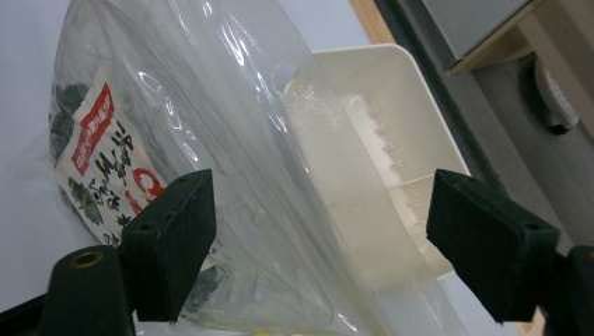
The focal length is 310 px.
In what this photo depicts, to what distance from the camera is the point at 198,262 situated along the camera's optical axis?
82mm

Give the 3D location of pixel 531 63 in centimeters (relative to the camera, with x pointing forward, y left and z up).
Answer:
(162.6, -126.7, 56.0)

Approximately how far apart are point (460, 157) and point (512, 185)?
4.079 ft

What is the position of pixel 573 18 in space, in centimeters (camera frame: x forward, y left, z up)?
(100.5, -91.8, 49.3)

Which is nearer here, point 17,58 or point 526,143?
point 17,58

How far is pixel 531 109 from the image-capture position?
1491 mm

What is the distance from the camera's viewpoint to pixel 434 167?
0.325 meters

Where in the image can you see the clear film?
(280, 174)

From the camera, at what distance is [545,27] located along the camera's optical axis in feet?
3.520

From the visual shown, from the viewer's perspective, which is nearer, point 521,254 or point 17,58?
point 521,254

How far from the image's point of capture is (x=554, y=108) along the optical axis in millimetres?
1427

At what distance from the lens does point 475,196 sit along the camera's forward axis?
80mm

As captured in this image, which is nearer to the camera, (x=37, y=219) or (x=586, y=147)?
(x=37, y=219)

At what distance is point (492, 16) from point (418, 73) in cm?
119.2

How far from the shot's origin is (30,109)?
284 millimetres

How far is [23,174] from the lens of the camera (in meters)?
0.265

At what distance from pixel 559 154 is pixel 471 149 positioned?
53.0 centimetres

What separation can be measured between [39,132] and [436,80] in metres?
1.444
